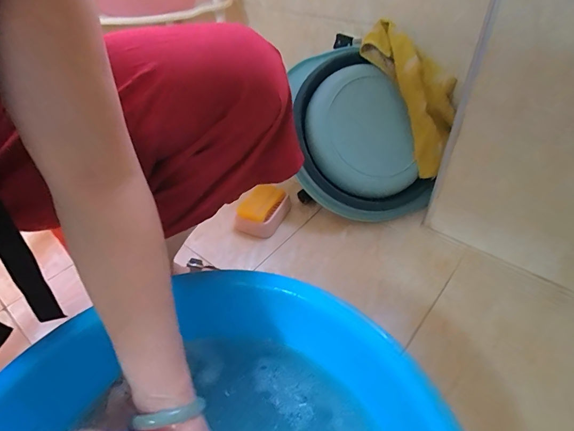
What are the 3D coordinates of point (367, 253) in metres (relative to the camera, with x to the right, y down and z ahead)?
(0.157, 0.074, 0.693)

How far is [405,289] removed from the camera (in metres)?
0.637

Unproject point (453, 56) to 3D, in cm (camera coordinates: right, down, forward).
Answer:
(32.9, -31.3, 70.6)

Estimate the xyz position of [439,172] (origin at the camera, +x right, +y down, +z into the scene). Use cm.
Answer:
(31.3, -8.9, 73.4)

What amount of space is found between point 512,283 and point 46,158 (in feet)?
2.338

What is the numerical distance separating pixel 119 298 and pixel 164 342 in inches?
2.19

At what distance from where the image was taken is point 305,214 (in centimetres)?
82.2

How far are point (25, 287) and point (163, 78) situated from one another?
1.006 feet

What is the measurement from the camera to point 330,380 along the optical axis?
44.4 cm

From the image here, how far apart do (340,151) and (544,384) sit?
0.506 m

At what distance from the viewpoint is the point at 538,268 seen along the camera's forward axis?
655mm

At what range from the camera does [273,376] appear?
0.458 m

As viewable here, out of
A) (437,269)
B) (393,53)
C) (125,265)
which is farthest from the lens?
(393,53)

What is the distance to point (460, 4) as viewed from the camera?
615mm

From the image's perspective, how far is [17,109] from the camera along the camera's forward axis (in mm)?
229

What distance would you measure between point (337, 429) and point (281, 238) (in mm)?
383

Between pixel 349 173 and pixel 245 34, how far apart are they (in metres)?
0.423

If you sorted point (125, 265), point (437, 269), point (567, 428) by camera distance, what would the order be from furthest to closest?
1. point (437, 269)
2. point (567, 428)
3. point (125, 265)

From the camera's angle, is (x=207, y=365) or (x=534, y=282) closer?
(x=207, y=365)

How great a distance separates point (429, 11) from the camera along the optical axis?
74.1cm

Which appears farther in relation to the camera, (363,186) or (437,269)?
(363,186)

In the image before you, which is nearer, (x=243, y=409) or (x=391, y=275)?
(x=243, y=409)

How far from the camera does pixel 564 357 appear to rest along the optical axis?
56.2 centimetres
